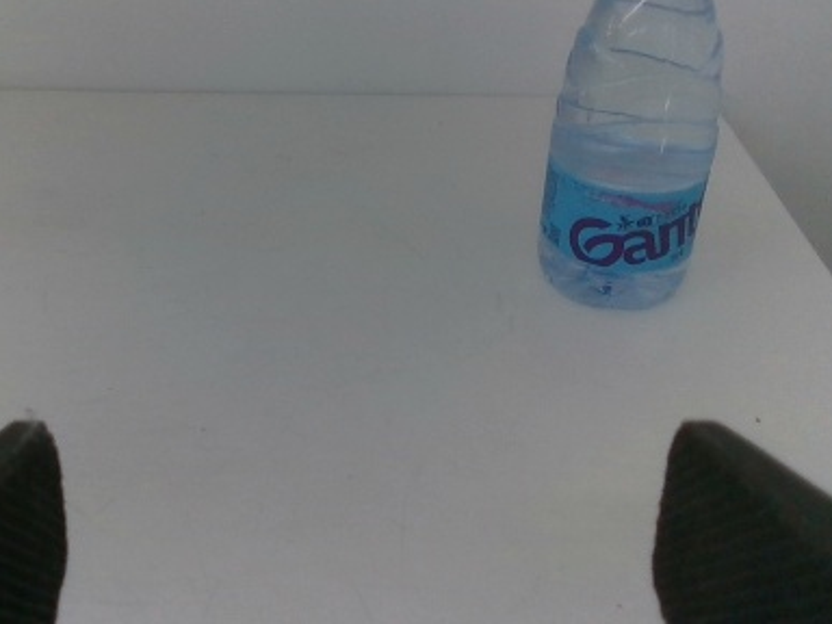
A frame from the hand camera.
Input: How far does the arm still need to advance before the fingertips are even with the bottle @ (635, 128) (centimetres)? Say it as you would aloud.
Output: twenty-eight centimetres
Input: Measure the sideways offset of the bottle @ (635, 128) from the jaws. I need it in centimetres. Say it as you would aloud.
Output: right: twelve centimetres
